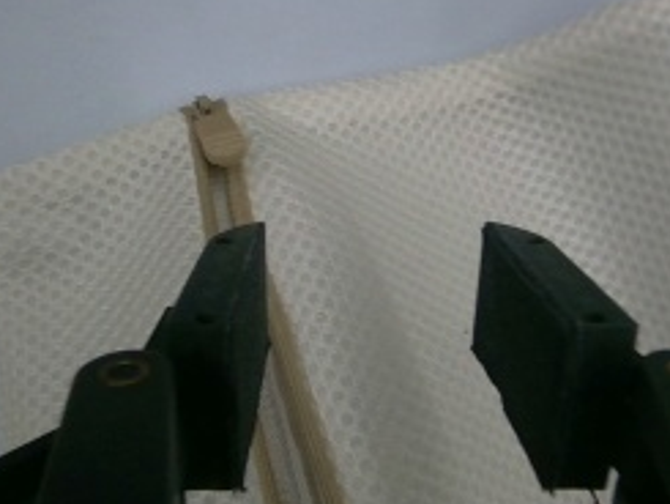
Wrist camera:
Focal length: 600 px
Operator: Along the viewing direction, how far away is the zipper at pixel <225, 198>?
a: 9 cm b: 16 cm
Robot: b
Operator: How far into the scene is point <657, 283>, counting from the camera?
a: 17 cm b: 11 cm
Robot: a
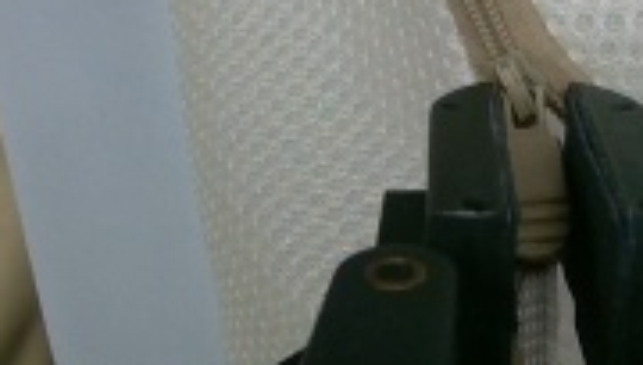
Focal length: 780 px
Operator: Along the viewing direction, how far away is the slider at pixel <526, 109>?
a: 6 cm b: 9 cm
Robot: b
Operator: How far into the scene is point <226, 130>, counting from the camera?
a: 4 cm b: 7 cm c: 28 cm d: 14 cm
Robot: d
